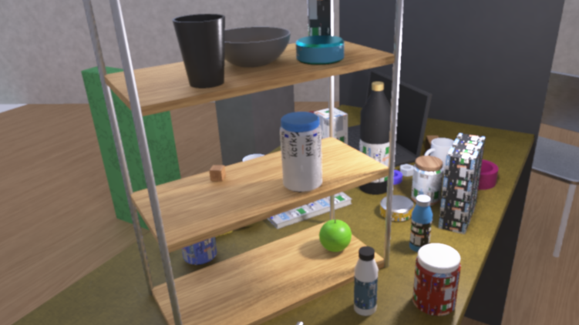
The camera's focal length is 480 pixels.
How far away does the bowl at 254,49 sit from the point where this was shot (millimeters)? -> The camera is 778 mm from the bowl at 254,49.
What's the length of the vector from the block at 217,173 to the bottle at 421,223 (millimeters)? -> Straight line: 469 mm.
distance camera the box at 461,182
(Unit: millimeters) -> Around 1109 mm.
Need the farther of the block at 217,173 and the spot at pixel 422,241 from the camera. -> The spot at pixel 422,241 is farther.
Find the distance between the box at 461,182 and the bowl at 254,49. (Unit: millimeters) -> It comes to 608 mm.
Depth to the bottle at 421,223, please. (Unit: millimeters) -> 1071 mm, roughly.
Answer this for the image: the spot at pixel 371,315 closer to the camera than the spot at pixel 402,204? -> yes
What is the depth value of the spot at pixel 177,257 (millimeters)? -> The depth is 1135 mm.
